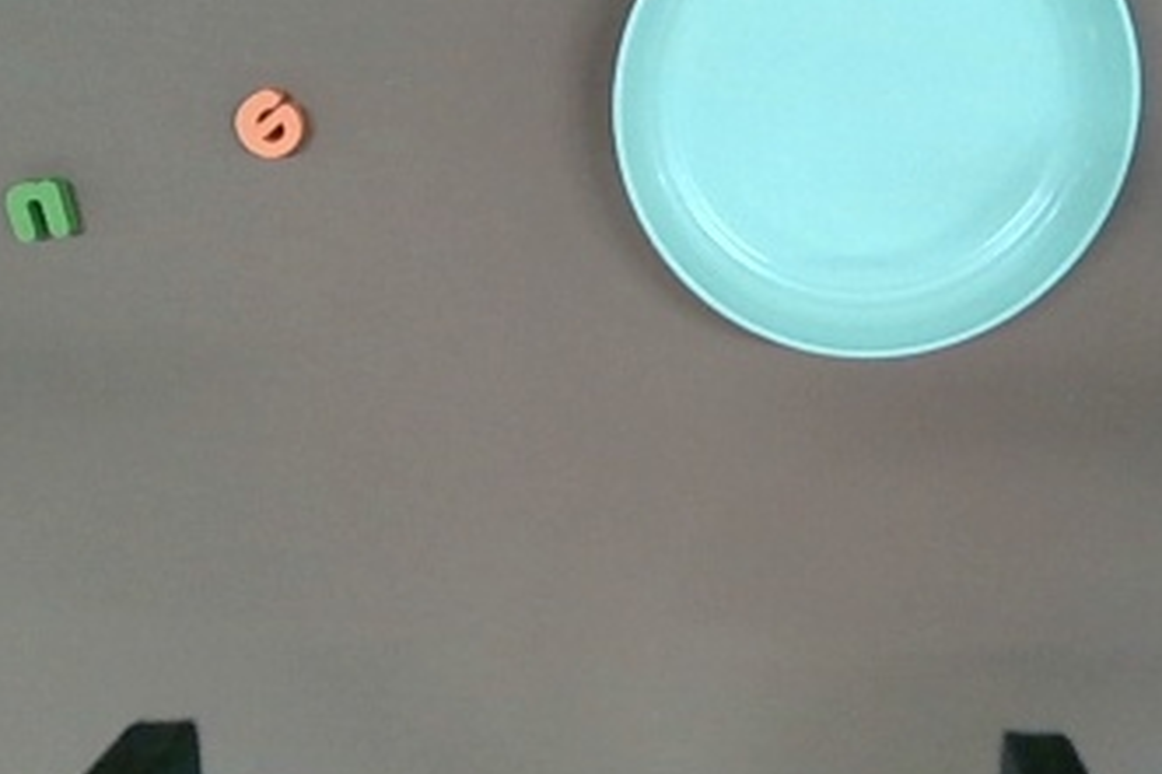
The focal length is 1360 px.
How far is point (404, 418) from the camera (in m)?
0.579
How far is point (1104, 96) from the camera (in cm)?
51.6
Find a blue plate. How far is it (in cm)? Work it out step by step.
Position in the image: (876, 71)
Edges: (617, 98), (1139, 98)
Size in the image = 1139 - 617 = 522 px
Real size ≈ 19.7 cm
Distance = focal length * real size / size in the image = 1360 * 19.7 / 522 = 51.3 cm
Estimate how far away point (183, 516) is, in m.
0.594
